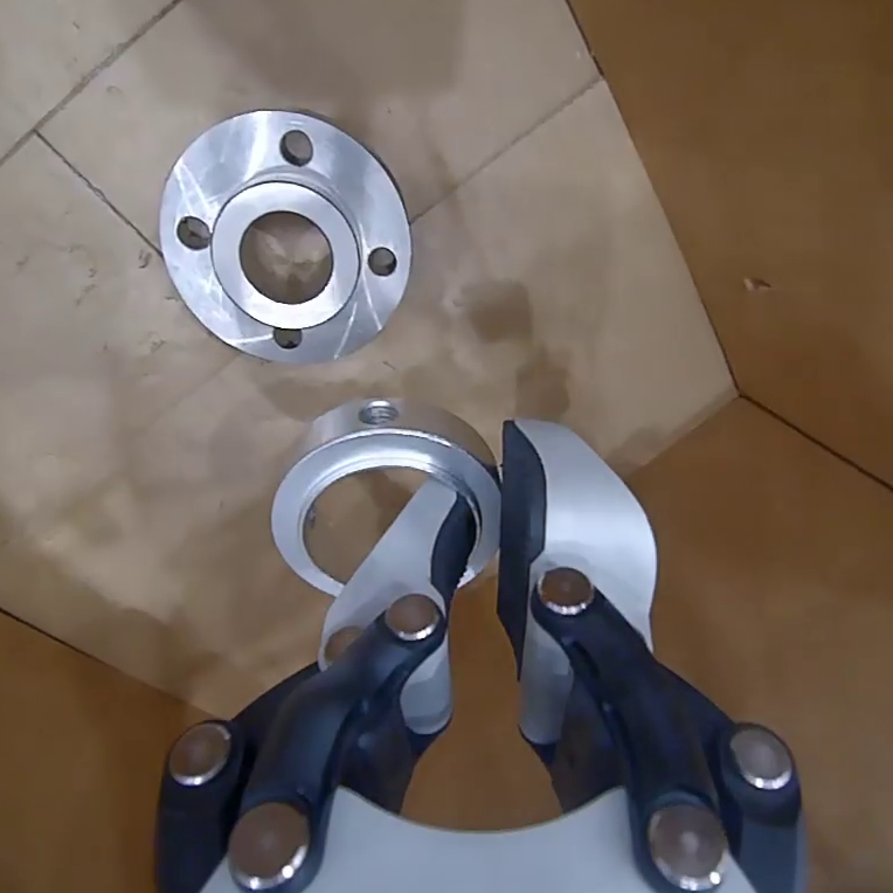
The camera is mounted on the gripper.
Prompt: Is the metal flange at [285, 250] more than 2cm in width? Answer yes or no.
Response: Yes.

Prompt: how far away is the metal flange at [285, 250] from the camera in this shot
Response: Approx. 134mm.

